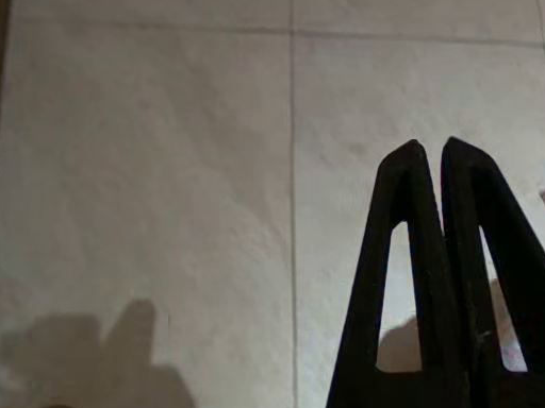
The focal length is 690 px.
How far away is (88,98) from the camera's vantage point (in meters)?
0.789

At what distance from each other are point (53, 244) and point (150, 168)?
0.407 feet

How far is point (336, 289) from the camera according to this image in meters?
0.738

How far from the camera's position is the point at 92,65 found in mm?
801

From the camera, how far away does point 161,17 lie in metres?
0.821

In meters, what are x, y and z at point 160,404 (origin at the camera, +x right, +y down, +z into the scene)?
(-0.107, 0.197, 0.700)

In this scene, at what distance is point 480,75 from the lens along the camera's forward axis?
0.812 m

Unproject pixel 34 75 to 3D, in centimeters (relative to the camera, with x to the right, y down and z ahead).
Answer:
(-25.4, -13.9, 79.3)

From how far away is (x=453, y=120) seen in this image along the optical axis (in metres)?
0.795

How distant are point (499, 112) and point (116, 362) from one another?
1.665 feet

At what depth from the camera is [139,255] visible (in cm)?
74.2

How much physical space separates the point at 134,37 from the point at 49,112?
12.6 cm

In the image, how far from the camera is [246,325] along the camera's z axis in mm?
724

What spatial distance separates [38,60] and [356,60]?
13.88 inches

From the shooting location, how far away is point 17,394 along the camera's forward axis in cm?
70.0

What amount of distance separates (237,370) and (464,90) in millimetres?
413

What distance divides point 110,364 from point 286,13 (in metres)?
0.441

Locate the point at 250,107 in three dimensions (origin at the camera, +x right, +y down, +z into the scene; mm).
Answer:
(-22, -108, 793)
